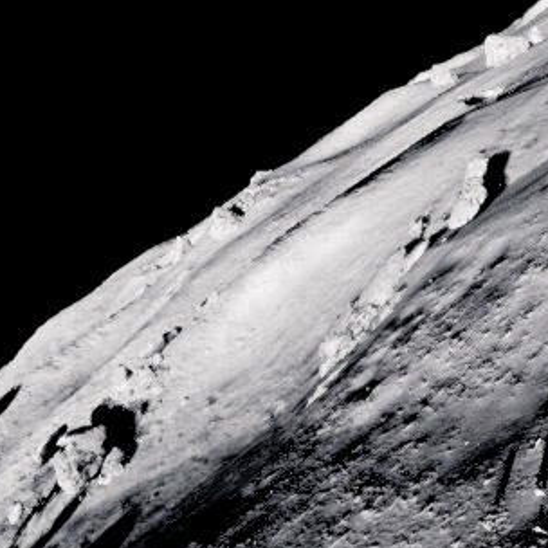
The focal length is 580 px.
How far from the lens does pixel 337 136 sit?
2833 inches

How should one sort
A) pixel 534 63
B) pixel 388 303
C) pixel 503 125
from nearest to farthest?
pixel 388 303 → pixel 503 125 → pixel 534 63

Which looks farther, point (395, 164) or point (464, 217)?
point (395, 164)

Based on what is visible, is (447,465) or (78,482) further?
(78,482)

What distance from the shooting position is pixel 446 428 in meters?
5.33

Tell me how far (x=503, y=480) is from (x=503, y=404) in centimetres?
93

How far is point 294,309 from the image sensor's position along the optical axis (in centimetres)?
1614

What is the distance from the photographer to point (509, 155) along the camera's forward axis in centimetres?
1181

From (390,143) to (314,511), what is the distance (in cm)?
3143

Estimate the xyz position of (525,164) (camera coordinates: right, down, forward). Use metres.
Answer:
(5.11, -2.21, 11.05)

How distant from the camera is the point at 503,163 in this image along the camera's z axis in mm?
11760

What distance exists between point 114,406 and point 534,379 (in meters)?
17.1

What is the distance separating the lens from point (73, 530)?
1552 cm

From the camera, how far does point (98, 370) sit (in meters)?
48.8

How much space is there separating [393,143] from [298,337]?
22.7 meters

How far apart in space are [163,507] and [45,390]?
177ft

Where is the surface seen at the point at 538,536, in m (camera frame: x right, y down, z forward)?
(1.52, 1.46, 3.47)

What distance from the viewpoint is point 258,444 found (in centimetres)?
1067

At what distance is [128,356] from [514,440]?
136 ft

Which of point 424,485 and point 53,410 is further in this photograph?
point 53,410

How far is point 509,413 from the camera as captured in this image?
4737mm

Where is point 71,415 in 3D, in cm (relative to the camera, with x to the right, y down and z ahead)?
(-1320, 889, 4246)

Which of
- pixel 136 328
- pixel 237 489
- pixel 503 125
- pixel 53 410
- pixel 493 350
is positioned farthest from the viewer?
pixel 136 328
